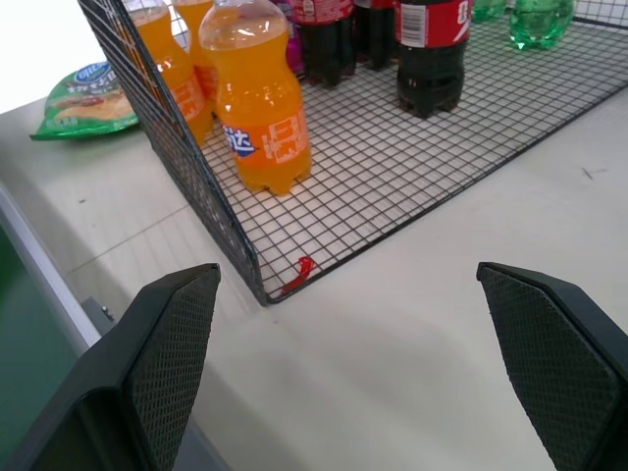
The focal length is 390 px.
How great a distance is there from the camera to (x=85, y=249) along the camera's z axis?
0.30 metres

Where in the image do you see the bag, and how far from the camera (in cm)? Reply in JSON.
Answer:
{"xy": [86, 97], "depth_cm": 42.5}

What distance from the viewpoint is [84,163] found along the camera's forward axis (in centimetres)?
38.9

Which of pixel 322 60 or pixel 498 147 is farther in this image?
pixel 322 60

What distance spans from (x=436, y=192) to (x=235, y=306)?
0.16 meters

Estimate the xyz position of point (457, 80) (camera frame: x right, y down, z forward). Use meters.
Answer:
(0.125, -0.139, 0.326)

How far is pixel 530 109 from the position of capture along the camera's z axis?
331 mm

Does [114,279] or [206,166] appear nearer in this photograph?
[206,166]

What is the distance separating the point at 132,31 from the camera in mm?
153

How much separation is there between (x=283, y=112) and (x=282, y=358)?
0.16 metres

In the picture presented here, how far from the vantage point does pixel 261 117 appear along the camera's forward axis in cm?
25.6

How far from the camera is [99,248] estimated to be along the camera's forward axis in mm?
295

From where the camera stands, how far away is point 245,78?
0.24 metres

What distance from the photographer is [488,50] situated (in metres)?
0.42

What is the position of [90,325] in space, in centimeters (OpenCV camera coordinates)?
(-9.0, 3.4, 15.5)

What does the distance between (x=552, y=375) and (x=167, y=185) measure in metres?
0.33

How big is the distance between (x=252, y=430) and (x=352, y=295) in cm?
8.9

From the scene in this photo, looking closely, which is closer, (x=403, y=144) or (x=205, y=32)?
(x=205, y=32)
